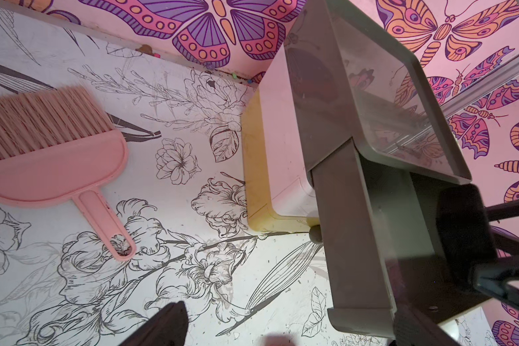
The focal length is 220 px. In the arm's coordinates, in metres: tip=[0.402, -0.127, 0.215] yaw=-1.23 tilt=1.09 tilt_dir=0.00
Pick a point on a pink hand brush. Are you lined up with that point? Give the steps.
Pink hand brush: at (52, 157)
Spot straight below the gripper: (192, 323)
Offset right in the picture ~ -0.166 m
Offset up in the picture ~ 0.137 m
Picture right, in the arm's axes = (cos(yaw), sin(yaw)) = (cos(-1.23), sin(-1.23)) = (0.334, -0.942)
Picture up, in the arm's axes = (-sin(yaw), cos(yaw)) = (0.942, 0.334)
Move = offset right * picture right + offset up * picture up = -0.166 * (0.334, -0.942) + 0.137 * (0.942, 0.334) = (0.074, 0.202) m
Target = tip + move = (0.402, -0.127) + (0.074, 0.202) = (0.476, 0.075) m
Length of the move = sqrt(0.074**2 + 0.202**2) = 0.215 m
Lined up (within 0.02 m)? 0.215 >= 0.02, so no
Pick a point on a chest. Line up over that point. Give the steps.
Chest: at (356, 236)
Spot straight below the gripper: (192, 323)
Offset right in the picture ~ 0.065 m
Offset up in the picture ~ 0.050 m
Picture right, in the arm's axes = (cos(yaw), sin(yaw)) = (cos(-1.23), sin(-1.23)) = (0.334, -0.942)
Picture up, in the arm's axes = (-sin(yaw), cos(yaw)) = (0.942, 0.334)
Move = offset right * picture right + offset up * picture up = 0.065 * (0.334, -0.942) + 0.050 * (0.942, 0.334) = (0.069, -0.045) m
Target = tip + move = (0.402, -0.127) + (0.069, -0.045) = (0.471, -0.172) m
Length of the move = sqrt(0.069**2 + (-0.045)**2) = 0.082 m
Lined up before moving (within 0.02 m)? 0.082 >= 0.02, so no
